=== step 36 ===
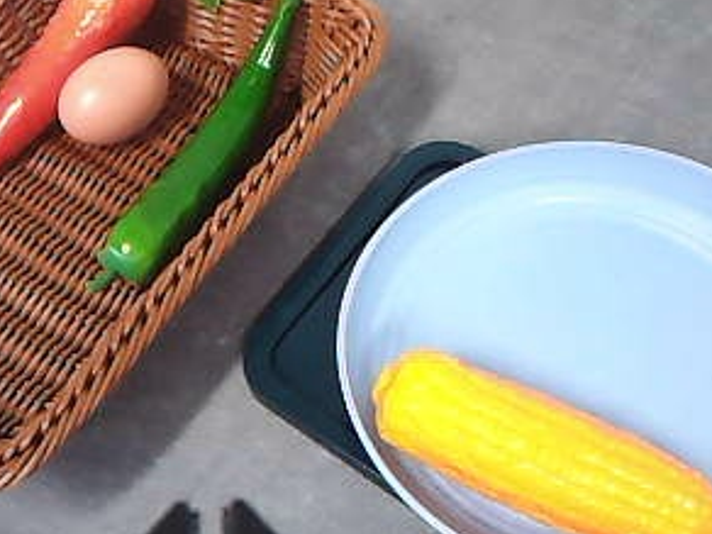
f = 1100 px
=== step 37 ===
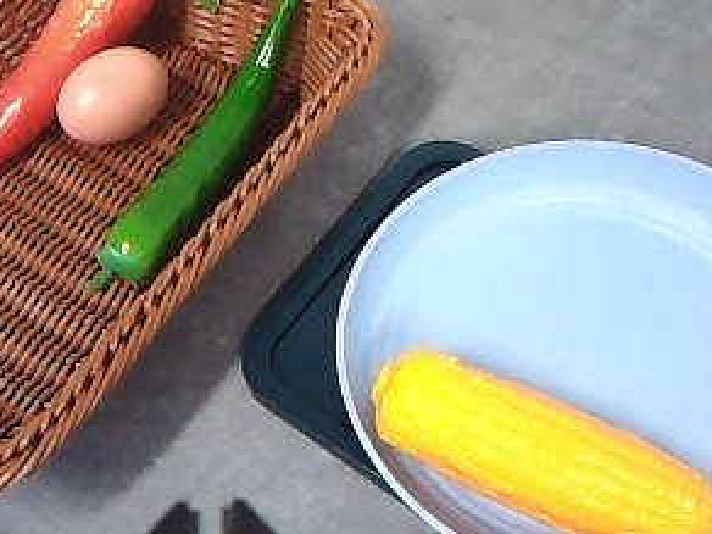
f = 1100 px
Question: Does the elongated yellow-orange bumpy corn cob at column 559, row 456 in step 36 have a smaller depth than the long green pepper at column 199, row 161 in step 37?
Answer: Yes

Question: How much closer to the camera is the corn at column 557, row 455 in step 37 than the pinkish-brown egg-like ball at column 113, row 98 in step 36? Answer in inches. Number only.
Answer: 5.0

